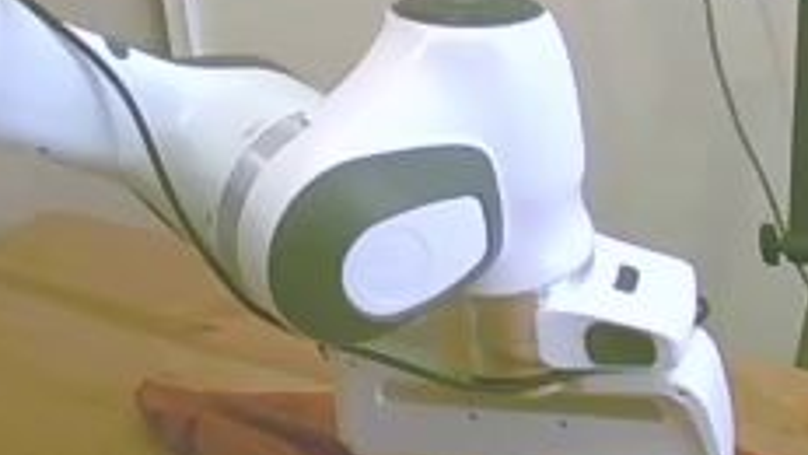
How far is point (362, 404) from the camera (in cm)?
72.1
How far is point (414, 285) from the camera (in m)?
0.581
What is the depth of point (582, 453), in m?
0.681
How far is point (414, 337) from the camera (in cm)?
69.8
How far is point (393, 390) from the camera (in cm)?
71.3
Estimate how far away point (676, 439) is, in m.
0.658
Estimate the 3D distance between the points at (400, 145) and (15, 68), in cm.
16.4
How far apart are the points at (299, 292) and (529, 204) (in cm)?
11.6
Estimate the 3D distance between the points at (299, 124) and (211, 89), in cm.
7.1
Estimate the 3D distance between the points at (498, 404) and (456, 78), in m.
0.194
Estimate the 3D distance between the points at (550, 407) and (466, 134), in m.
0.171
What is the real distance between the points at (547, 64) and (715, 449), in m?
0.203
